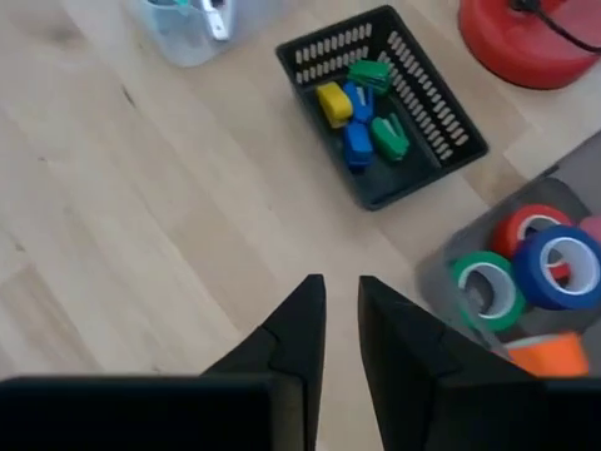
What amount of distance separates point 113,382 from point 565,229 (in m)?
0.339

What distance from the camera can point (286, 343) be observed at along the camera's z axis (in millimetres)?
67

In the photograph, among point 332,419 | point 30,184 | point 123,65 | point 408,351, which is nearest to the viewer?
point 408,351

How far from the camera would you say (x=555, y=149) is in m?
0.379

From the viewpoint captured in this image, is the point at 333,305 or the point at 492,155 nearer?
the point at 333,305

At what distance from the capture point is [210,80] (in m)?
0.372

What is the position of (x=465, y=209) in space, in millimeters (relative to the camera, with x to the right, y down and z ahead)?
(145, -14, 356)

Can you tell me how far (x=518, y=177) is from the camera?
0.369m

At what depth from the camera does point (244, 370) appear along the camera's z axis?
5.9 centimetres

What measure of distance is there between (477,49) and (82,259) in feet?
1.331

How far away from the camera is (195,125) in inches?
14.12

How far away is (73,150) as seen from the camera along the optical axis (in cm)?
34.4

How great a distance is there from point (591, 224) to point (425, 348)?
0.330 metres

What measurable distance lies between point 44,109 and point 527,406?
415mm

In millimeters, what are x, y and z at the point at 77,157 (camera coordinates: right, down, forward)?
(-188, -58, 343)

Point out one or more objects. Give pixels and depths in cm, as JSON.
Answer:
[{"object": "orange roll", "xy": [546, 357], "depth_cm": 26.2}]

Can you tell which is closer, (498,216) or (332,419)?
(332,419)

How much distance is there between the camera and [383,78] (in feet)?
1.163
